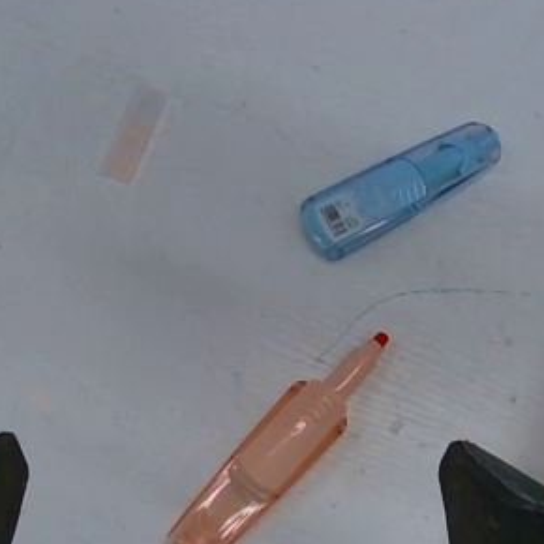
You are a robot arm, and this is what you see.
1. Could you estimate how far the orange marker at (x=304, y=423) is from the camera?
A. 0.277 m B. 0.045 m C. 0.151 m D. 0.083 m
A
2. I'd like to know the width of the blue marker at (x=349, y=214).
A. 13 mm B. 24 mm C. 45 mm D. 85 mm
B
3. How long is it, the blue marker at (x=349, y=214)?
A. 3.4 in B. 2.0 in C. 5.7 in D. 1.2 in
A
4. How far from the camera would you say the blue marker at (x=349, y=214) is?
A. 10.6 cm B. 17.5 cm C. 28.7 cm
C
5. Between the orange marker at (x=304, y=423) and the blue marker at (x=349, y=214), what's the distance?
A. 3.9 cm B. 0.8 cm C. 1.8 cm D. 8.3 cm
D
